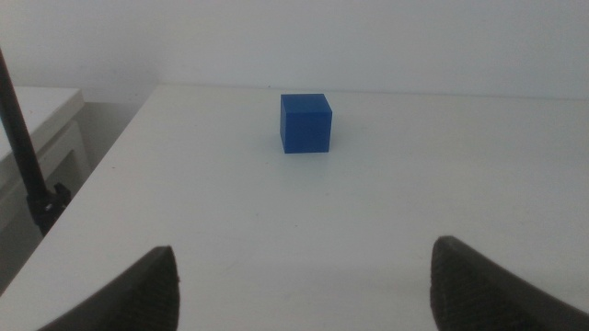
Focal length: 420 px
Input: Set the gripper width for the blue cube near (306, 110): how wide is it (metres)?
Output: around 0.054 m
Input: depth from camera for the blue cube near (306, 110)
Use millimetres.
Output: around 444 mm
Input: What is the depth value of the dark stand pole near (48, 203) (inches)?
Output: around 18.4 in
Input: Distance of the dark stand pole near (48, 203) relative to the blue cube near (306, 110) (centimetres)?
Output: around 30.5 cm
